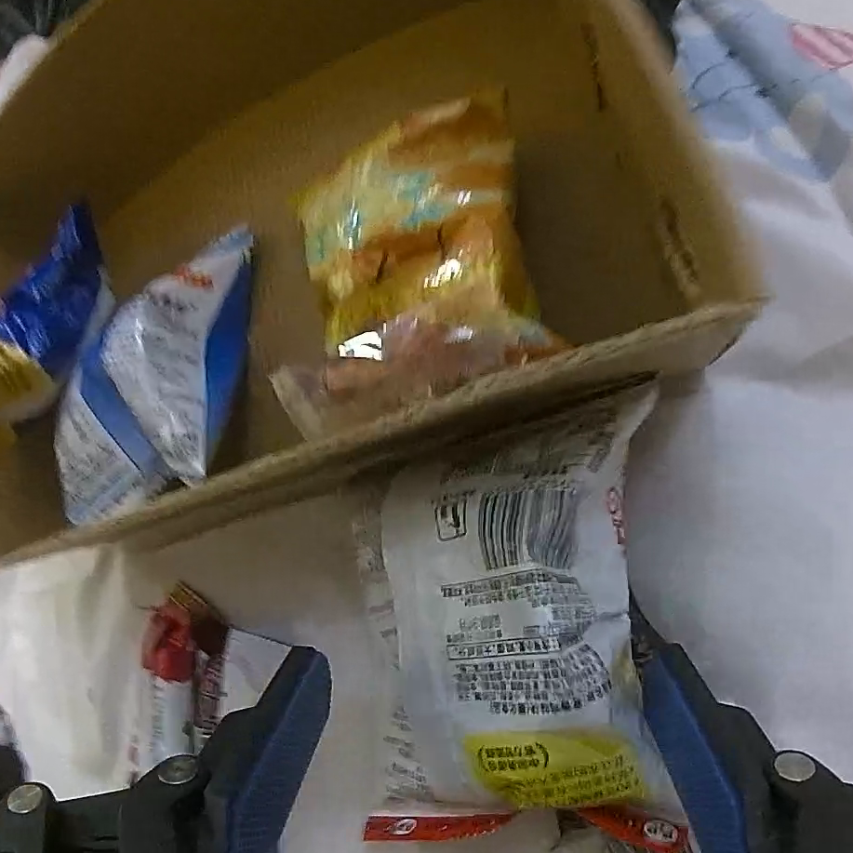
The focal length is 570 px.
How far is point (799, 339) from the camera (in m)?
0.138
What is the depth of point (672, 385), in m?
0.152
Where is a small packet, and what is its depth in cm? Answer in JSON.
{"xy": [145, 407], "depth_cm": 16.3}
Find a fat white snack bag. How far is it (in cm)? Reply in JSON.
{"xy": [501, 538], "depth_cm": 11.0}
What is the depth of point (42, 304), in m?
0.156
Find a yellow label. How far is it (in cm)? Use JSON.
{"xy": [533, 768], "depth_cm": 10.4}
